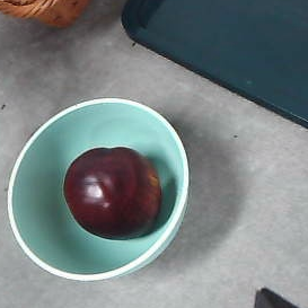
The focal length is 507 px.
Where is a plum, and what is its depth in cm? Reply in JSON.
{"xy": [113, 192], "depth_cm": 30.4}
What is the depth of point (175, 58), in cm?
38.7
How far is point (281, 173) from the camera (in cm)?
33.5
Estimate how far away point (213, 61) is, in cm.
37.7
